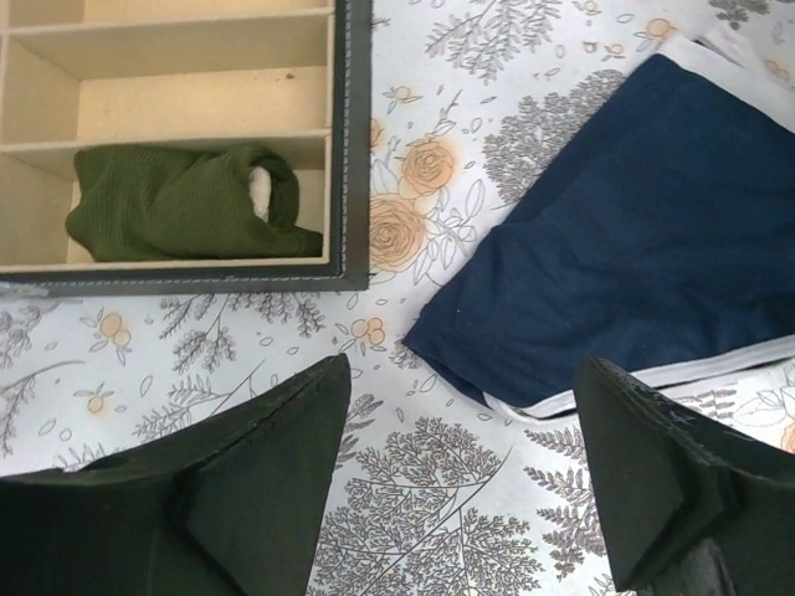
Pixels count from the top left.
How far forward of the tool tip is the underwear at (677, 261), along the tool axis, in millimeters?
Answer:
94 mm
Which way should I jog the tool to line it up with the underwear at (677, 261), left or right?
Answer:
right
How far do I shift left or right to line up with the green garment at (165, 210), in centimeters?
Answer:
left: 12.8 cm
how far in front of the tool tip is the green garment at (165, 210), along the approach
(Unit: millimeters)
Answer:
96 mm
